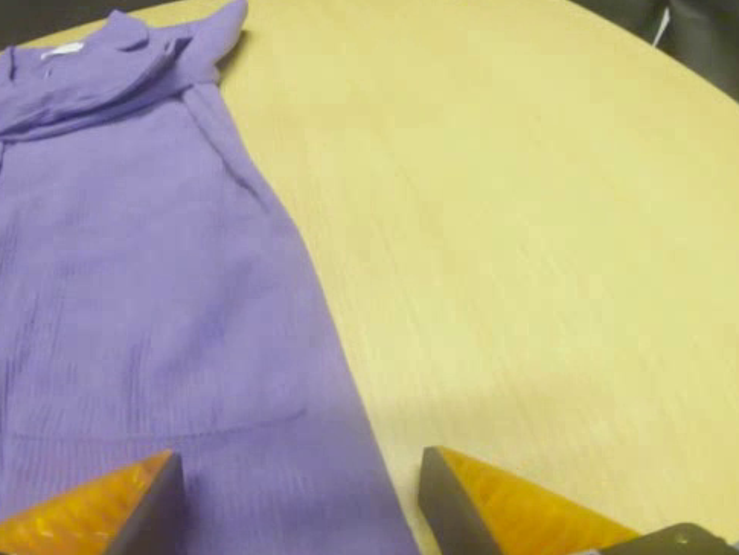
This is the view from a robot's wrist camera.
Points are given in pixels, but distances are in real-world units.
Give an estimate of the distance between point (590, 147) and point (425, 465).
0.233 m
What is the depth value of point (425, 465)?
0.145 m
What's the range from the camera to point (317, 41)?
0.388 m
